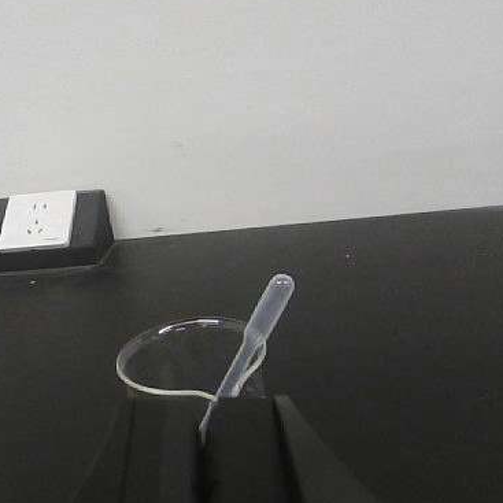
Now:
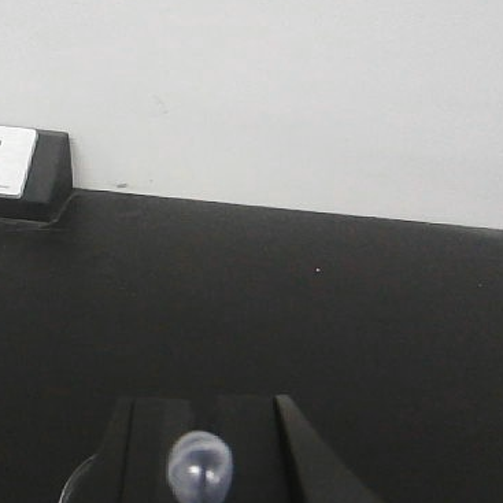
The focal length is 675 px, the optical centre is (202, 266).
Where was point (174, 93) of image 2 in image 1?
[190, 136]
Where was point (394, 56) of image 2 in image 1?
[376, 64]
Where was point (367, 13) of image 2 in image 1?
[344, 31]
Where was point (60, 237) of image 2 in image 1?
[107, 272]
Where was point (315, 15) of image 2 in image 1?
[299, 43]
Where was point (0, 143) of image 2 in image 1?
[45, 205]
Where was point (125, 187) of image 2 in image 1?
[161, 230]
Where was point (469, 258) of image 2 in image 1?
[489, 227]
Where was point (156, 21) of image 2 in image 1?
[164, 76]
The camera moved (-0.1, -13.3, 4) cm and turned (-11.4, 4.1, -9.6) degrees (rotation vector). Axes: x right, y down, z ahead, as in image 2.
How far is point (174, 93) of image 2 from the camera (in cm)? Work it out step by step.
In image 1: (190, 136)
Lens distortion: small
With the camera's turn undone = (190, 136) rotated by (11.4, -4.1, 9.6) degrees = (174, -15)
Parallax in y = -15 - 93 = -108 px
Pixels from centre = -15 - 266 = -281 px
Depth = (focal length · move down - pixels from centre · move ahead) / parallax = (675 · (-13.3) - (-281) · 4) / (-108) = (-8977.5 - (-1124)) / (-108) = -7853.5 / (-108) = 72.7 cm
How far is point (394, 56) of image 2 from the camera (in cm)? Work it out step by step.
In image 1: (376, 64)
Lens distortion: small
With the camera's turn undone = (376, 64) rotated by (11.4, -4.1, 9.6) degrees = (382, -57)
Parallax in y = -57 - 56 = -113 px
Pixels from centre = -57 - 266 = -323 px
Depth = (focal length · move down - pixels from centre · move ahead) / parallax = (675 · (-13.3) - (-323) · 4) / (-113) = (-8977.5 - (-1292)) / (-113) = -7685.5 / (-113) = 68.0 cm
